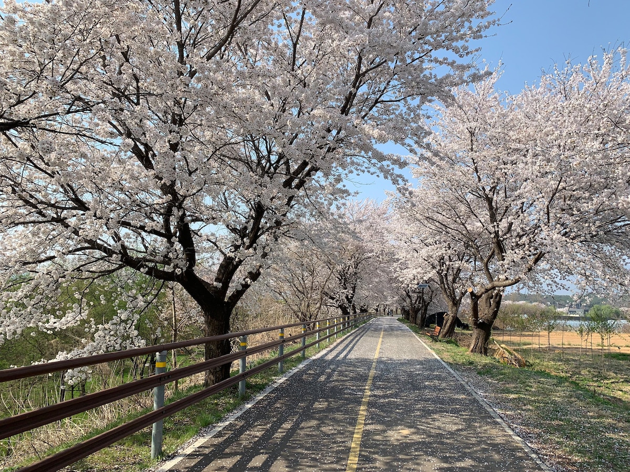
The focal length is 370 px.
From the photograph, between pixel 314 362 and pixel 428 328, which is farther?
pixel 428 328

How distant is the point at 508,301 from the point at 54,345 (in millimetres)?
56102

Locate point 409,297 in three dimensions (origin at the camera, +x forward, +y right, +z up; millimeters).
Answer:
(47281, 11895, -7720)

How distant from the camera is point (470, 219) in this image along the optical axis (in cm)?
2052

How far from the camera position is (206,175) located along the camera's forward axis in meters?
7.62

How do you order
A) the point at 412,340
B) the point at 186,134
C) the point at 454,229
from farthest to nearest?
1. the point at 412,340
2. the point at 454,229
3. the point at 186,134

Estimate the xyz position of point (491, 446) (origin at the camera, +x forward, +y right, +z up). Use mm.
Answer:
(5293, 2496, -2971)

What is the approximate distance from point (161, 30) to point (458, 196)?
14966mm

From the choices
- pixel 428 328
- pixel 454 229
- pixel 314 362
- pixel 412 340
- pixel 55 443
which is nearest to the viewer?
pixel 55 443

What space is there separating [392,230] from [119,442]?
27616mm

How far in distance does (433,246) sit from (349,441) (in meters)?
17.2

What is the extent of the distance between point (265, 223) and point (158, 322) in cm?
1188

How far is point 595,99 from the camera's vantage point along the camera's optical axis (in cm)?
1400

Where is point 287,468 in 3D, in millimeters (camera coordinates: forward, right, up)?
(4359, -315, -2704)

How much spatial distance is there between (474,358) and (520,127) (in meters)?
10.0

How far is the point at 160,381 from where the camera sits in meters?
4.74

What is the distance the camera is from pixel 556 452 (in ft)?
17.2

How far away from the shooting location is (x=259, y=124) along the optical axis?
775 cm

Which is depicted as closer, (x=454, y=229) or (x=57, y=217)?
(x=57, y=217)

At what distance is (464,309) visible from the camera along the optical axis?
52594 mm

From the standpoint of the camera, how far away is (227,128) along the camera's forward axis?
338 inches

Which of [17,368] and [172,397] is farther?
[172,397]

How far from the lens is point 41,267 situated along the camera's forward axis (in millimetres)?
7957
